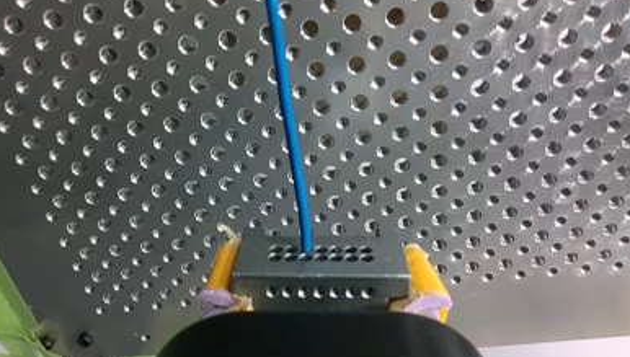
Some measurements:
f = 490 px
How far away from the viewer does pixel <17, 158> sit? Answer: It's about 27.6 centimeters away.
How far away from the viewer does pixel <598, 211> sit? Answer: It's about 28.6 centimeters away.
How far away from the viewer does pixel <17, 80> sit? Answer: It's about 25.1 centimeters away.
